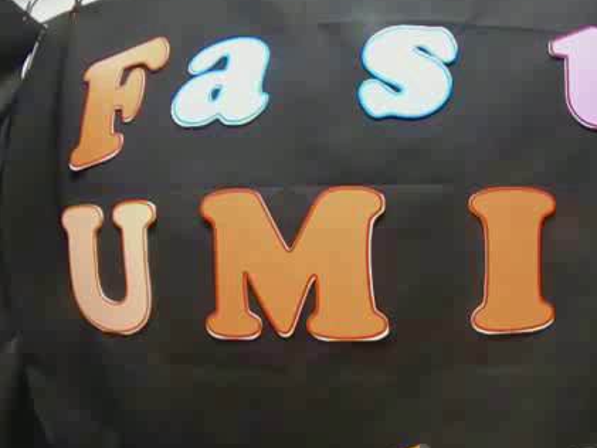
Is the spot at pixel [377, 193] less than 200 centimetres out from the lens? yes
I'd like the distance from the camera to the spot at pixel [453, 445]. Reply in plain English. In this image, the depth of the spot at pixel [453, 445] is roughly 73.8 centimetres.
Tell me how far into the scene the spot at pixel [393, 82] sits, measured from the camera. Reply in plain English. In this image, the depth of the spot at pixel [393, 82] is roughly 84.4 centimetres.
